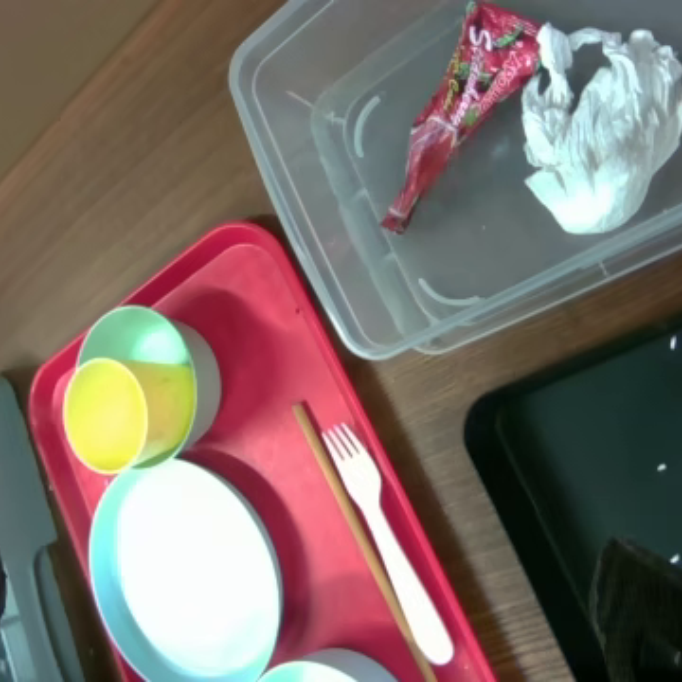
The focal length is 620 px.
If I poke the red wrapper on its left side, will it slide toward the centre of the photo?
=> no
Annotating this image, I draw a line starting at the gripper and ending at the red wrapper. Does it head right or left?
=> right
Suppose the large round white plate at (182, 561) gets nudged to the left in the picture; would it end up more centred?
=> no
